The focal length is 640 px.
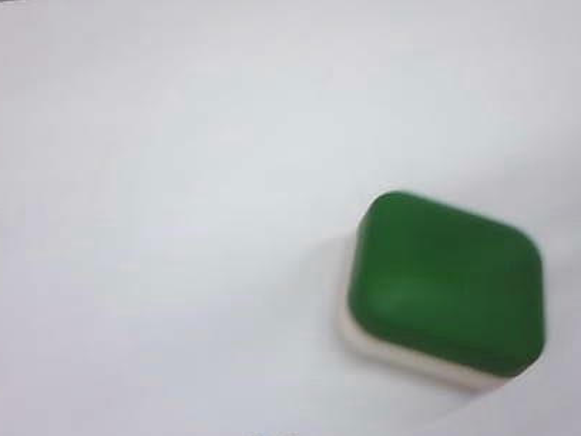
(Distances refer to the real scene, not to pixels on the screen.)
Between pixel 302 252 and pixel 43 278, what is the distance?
0.136 meters

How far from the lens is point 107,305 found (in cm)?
33.7

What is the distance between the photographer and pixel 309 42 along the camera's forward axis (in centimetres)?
45.3

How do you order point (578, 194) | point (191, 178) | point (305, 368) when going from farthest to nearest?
1. point (578, 194)
2. point (191, 178)
3. point (305, 368)

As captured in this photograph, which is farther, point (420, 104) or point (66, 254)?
point (420, 104)

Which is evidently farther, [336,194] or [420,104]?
[420,104]

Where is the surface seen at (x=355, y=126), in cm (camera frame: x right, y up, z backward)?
(4.3, 6.1, -42.5)

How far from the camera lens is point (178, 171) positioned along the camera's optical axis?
383 millimetres

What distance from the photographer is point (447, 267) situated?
32.8 cm

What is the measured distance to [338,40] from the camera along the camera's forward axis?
0.459m

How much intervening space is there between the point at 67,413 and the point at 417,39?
0.343 m

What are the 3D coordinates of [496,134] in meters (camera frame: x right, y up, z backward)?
(0.146, 0.059, -0.448)

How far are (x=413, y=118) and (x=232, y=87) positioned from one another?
12.5 centimetres

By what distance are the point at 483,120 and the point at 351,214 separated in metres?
0.135

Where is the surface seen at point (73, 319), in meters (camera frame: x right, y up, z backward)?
(-0.107, -0.050, -0.330)

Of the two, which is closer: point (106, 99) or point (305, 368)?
point (305, 368)

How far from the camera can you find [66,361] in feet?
1.051

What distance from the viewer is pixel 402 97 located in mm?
446

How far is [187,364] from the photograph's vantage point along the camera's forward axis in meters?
0.330

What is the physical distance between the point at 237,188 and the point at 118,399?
13.4 centimetres

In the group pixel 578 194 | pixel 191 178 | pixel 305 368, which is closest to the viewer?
pixel 305 368

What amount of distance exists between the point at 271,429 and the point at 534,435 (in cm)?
14.5

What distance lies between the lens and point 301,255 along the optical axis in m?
0.372
